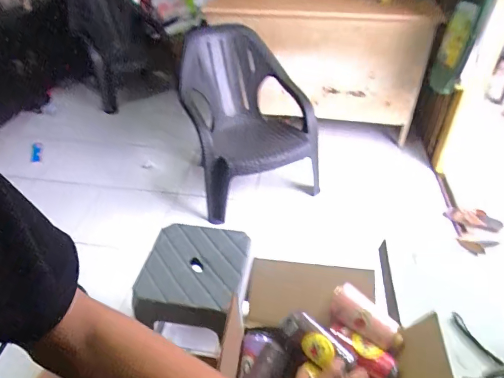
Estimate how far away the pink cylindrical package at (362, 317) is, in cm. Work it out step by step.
Opposite edges: (333, 290), (401, 346)
Physical size ~ 13.7 cm
Apparent size = sqrt((401 - 333)**2 + (346 - 290)**2) = 88 px
Focal length ~ 380 px
Depth = focal length * physical size / apparent size = 380 * 13.7 / 88 = 59.2 cm
